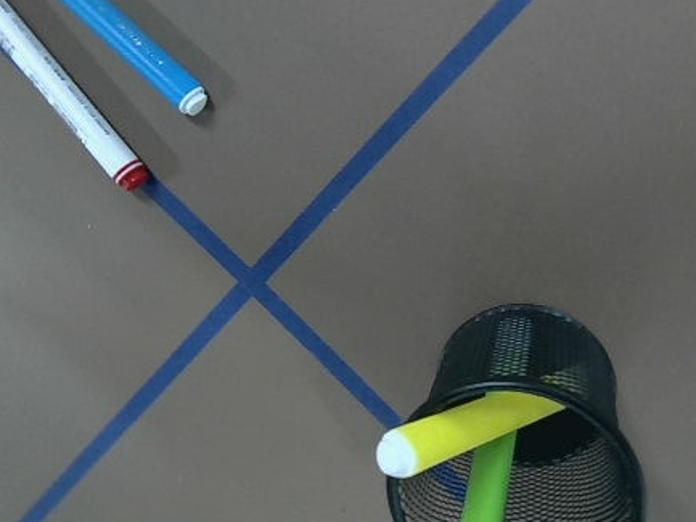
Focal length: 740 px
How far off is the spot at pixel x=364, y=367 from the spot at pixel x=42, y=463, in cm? approximately 20.3 cm
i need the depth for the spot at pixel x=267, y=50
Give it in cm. approximately 33.4 cm
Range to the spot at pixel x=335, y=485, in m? approximately 0.379 m
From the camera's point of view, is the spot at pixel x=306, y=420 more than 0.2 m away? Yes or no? yes
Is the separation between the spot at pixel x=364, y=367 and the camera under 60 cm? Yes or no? yes
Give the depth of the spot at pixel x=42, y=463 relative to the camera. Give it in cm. approximately 42.5 cm
